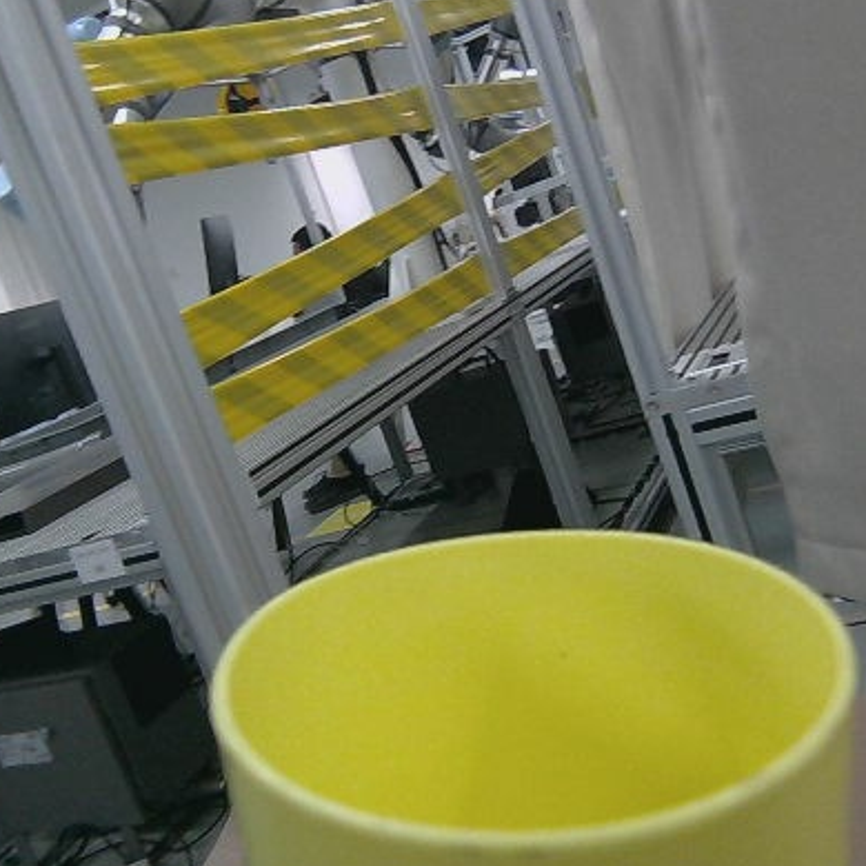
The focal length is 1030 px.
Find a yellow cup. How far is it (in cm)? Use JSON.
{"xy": [520, 711], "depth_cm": 16.1}
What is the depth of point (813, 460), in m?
0.899
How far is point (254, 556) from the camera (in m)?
0.439
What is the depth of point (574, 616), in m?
0.160
